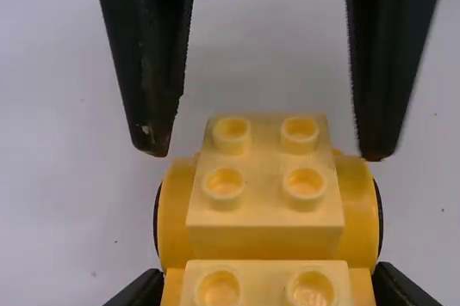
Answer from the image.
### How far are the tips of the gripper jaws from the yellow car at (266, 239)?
3 cm.

